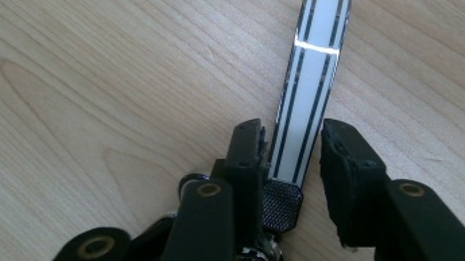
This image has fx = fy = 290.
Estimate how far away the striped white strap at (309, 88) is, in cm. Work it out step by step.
Actual span ≈ 1.5 cm
Opposite edges: (284, 82), (328, 93)
Span in the image = √((328 - 284)² + (93 - 82)²) = 45 px
Depth = focal length × actual span / span in the image = 290 × 1.5 / 45 = 9.7 cm
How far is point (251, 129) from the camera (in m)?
0.089
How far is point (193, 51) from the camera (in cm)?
12.0
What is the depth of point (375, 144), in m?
0.115
